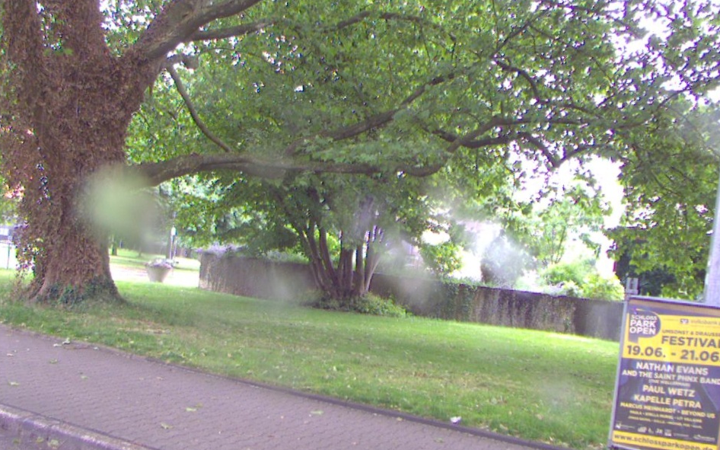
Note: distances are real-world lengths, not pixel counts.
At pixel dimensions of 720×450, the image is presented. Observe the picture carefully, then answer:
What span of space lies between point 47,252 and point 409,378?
724 cm

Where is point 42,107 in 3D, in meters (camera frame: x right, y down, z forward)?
(-5.08, -1.79, 11.86)

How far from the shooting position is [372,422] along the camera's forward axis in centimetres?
758

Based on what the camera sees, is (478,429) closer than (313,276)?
Yes

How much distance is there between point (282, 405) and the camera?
7847 mm

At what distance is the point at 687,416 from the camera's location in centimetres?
452

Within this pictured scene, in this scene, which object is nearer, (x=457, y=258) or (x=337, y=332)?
(x=337, y=332)

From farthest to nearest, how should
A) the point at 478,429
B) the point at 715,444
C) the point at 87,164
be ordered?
the point at 87,164
the point at 478,429
the point at 715,444

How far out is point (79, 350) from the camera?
974cm

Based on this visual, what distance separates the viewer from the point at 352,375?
9350 millimetres

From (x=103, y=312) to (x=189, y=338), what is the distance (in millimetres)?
1985

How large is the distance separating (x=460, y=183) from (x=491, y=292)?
997 cm

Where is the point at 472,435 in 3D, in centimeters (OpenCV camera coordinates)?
(111, 201, 740)

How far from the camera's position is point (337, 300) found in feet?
86.7

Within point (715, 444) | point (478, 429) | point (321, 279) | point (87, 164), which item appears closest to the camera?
point (715, 444)

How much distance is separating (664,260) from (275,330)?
32.1 ft

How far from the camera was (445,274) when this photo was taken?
92.1ft

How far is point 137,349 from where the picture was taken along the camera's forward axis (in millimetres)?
9902

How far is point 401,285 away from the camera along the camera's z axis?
27.4 metres

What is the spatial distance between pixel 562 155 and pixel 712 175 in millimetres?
3224

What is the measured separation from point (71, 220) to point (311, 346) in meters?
4.81

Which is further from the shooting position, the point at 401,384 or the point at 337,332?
the point at 337,332

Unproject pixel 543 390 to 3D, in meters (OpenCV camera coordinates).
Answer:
(2.46, 2.16, 10.15)
